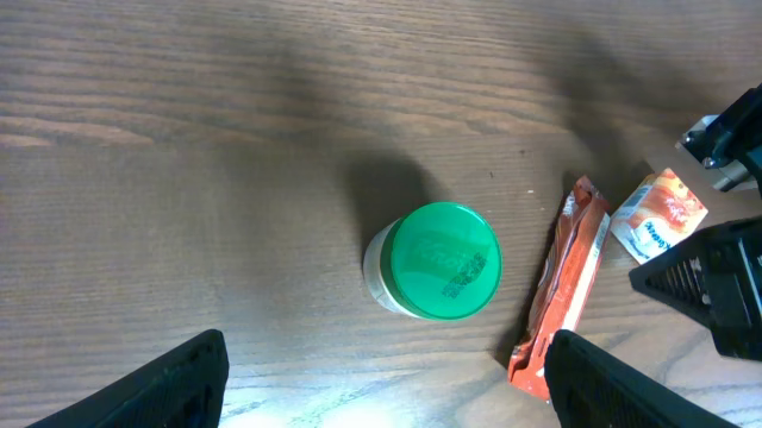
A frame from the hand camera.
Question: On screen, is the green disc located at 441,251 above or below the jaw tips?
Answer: Above

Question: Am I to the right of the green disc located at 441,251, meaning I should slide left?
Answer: No

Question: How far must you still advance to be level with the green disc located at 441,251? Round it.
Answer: Approx. 4 in

